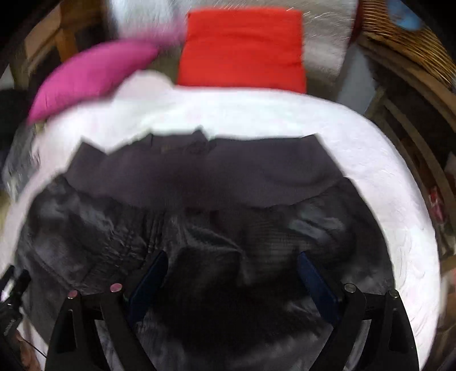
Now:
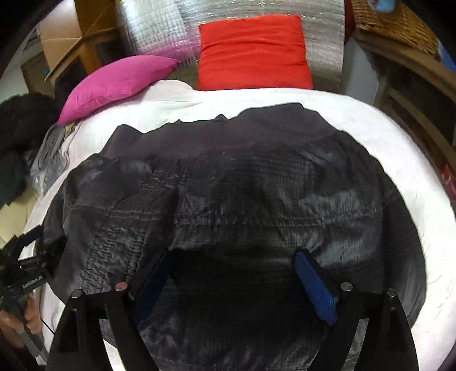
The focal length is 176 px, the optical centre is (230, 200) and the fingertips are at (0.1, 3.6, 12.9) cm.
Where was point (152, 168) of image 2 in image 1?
[114, 223]
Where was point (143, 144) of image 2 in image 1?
[106, 173]
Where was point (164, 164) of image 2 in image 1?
[127, 219]
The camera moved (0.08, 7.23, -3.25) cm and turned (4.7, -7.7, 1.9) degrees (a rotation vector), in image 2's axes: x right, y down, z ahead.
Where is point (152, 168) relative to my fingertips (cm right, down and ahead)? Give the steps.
In image 1: (114, 223)
Lens distortion: too large to triangulate
Estimated depth ≈ 18.5 cm
Right of the camera ≈ -9.0 cm
Down from the camera ≈ -3.7 cm
Offset = (right, down, depth) − fingertips = (-9.0, -3.7, 18.5) − (0.1, 3.6, 12.9) = (-9.1, -7.3, 5.6) cm
Between the fingers? no
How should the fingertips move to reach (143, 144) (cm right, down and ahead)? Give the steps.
In image 1: (106, 173)
Lens distortion: too large to triangulate
Estimated depth ≈ 25.0 cm
Right of the camera ≈ -14.3 cm
Down from the camera ≈ -9.2 cm
Offset = (right, down, depth) − fingertips = (-14.3, -9.2, 25.0) − (0.1, 3.6, 12.9) = (-14.4, -12.8, 12.1) cm
Between the fingers? no
